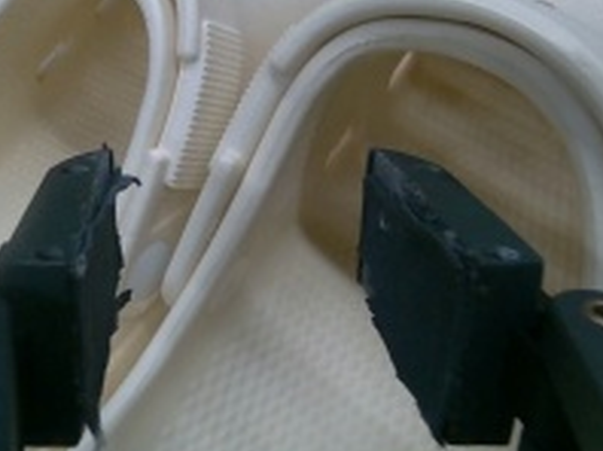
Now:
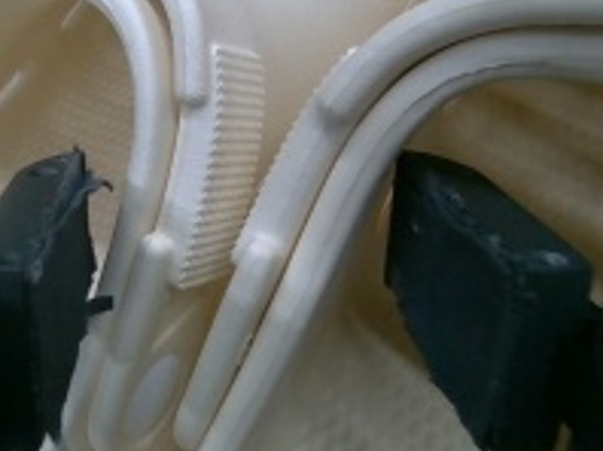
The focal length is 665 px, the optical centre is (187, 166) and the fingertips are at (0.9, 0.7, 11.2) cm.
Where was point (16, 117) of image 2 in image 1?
[57, 79]
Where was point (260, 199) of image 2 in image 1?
[229, 126]
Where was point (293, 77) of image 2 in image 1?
[261, 46]
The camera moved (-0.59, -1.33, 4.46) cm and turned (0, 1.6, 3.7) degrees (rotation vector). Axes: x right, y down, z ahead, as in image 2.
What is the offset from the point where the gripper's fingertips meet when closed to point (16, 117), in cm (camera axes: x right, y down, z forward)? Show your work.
In image 1: (57, 79)
Lens distortion: small
With the camera's turn undone = (57, 79) rotated by (0, -1.6, -3.7) degrees = (32, 88)
Disparity in y = 88 - 117 = -29 px
Pixels from centre = 88 - 166 = -78 px
Depth = (focal length · move down - pixels from centre · move ahead) / disparity = (665 · (-1.33) - (-78) · 4.46) / (-29) = (-884.45 - (-347.88)) / (-29) = -536.57 / (-29) = 18.5 cm
Right of the camera = (x - centre x) · depth / focal length = (16 - 187) · 18.5 / 665 = -4.8 cm
Down from the camera = (y - centre y) · depth / focal length = (117 - 166) · 18.5 / 665 = -1.4 cm
From the fingertips = (right, down, depth) - fingertips = (-4.8, -1.4, 18.5) - (0.9, 0.7, 11.2) = (-5.7, -2.1, 7.3) cm
Is that point where the fingertips would close? no
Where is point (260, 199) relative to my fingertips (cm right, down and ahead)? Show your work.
In image 1: (229, 126)
Lens distortion: small
With the camera's turn undone = (229, 126) rotated by (0, -1.6, -3.7) degrees = (208, 124)
Disparity in y = 124 - 199 = -75 px
Pixels from centre = 124 - 166 = -42 px
Depth = (focal length · move down - pixels from centre · move ahead) / disparity = (665 · (-1.33) - (-42) · 4.46) / (-75) = (-884.45 - (-187.32)) / (-75) = -697.13 / (-75) = 9.3 cm
Right of the camera = (x - centre x) · depth / focal length = (260 - 187) · 9.3 / 665 = 1.0 cm
Down from the camera = (y - centre y) · depth / focal length = (199 - 166) · 9.3 / 665 = 0.5 cm
From the fingertips = (right, down, depth) - fingertips = (1.0, 0.5, 9.3) - (0.9, 0.7, 11.2) = (0.1, -0.2, -1.9) cm
Is that point where the fingertips would close? yes
